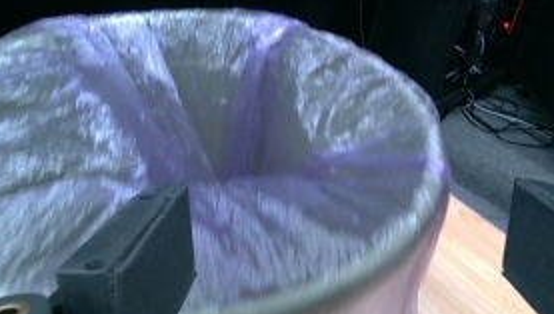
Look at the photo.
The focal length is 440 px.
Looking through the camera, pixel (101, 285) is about 6.4 centimetres away.
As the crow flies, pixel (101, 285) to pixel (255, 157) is 21.4 centimetres.
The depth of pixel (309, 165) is 23.0 centimetres.
